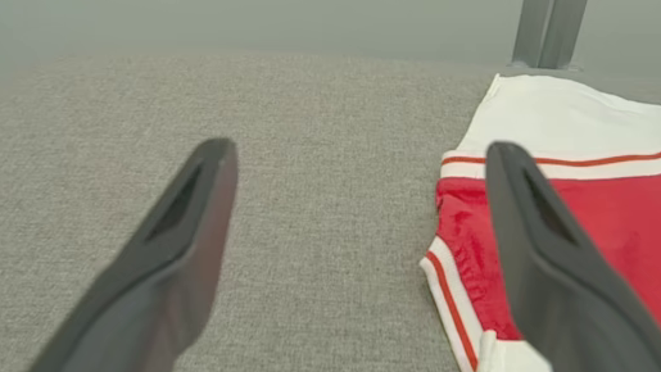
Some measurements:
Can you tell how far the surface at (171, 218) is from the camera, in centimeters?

8.9 cm

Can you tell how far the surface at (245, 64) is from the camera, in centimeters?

45.9 cm

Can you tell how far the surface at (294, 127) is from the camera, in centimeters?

37.5 cm

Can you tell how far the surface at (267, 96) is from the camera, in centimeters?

41.1 cm

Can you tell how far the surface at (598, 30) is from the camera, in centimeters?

75.5 cm

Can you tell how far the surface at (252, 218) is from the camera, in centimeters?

30.5 cm

